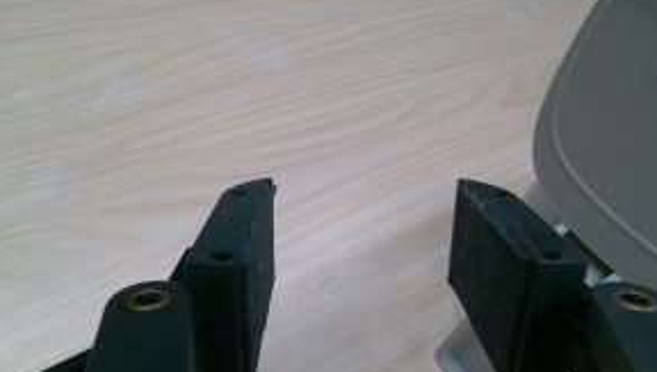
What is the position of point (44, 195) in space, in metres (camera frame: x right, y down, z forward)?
(-0.128, 0.004, 0.223)

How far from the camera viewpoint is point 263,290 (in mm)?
96

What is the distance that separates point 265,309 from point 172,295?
0.087 ft

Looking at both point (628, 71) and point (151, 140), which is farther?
point (151, 140)

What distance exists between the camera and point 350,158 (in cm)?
28.1

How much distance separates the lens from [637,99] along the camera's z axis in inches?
4.53

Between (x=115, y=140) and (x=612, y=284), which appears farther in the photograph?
(x=115, y=140)

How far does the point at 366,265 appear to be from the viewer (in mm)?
231

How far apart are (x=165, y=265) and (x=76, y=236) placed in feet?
0.133

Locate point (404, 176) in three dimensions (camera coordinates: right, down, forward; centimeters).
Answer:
(4.3, -0.5, 27.9)

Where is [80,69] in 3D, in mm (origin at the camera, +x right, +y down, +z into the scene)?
(-141, -66, 286)

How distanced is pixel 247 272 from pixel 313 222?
6.37 inches

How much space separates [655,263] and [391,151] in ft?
0.591

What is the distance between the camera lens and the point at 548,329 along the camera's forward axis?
3.10 inches

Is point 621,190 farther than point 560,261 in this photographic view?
Yes

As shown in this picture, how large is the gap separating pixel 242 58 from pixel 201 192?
0.120m

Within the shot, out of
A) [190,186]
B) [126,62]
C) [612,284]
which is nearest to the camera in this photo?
[612,284]

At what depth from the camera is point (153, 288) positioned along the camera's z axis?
0.248 ft

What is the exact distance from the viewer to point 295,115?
297 mm

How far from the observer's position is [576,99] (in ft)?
0.418

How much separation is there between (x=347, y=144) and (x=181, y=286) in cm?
21.8

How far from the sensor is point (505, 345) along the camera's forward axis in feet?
0.272

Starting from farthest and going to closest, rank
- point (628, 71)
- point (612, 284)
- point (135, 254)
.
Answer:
point (135, 254) → point (628, 71) → point (612, 284)
